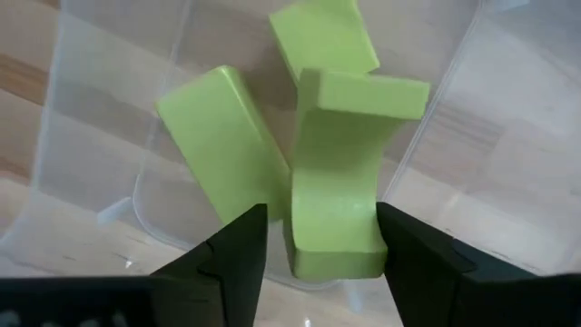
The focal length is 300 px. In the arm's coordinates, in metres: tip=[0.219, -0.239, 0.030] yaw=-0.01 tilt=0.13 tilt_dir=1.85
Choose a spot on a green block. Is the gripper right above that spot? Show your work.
Green block: at (338, 183)
Going straight down, the gripper lands at: (324, 214)
Gap right in the image ~ 0.003 m
Gap up in the image ~ 0.015 m
Image right, in the arm's axes = (cos(yaw), sin(yaw)) = (cos(-0.01), sin(-0.01)) = (1.000, -0.010)
Image up, in the arm's axes = (-sin(yaw), cos(yaw)) = (0.010, 1.000)
Move = gap right * image right + gap up * image up = 0.003 * (1.000, -0.010) + 0.015 * (0.010, 1.000) = (0.003, 0.015) m
Target = tip + move = (0.219, -0.239) + (0.003, 0.015) = (0.222, -0.224) m
Distance to move = sqrt(0.003**2 + 0.015**2) = 0.015 m
Lined up (within 0.02 m)? 0.015 < 0.02, so yes
